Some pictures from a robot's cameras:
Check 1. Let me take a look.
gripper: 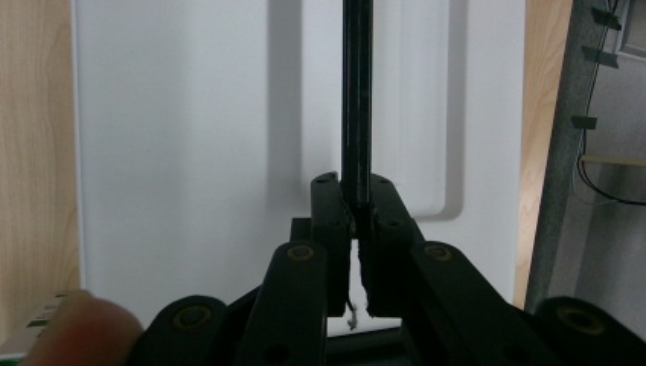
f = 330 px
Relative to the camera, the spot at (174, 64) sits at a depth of 24 cm.
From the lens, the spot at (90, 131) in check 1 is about 23 cm away.
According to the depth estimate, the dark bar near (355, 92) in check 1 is 9 cm from the camera.
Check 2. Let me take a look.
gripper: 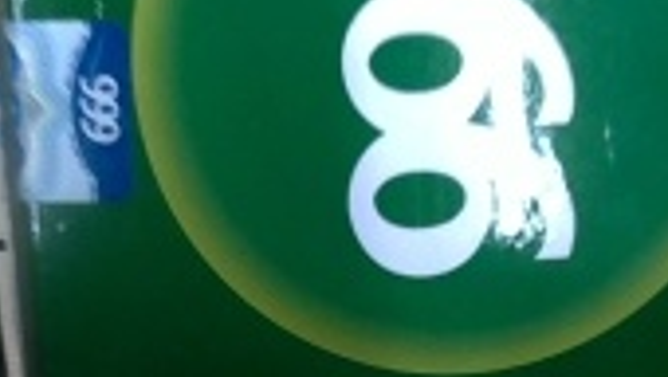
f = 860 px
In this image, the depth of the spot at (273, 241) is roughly 7 cm.
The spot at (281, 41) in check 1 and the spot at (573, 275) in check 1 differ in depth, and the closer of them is the spot at (281, 41) in check 1.
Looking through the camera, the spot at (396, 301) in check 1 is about 8 cm away.
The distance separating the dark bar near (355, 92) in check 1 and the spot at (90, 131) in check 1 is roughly 22 cm.
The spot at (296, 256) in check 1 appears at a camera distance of 7 cm.
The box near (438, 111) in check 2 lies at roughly 7 cm from the camera.
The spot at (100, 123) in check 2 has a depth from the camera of 7 cm.
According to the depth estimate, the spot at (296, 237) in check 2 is 7 cm from the camera.
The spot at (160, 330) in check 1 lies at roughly 5 cm from the camera.
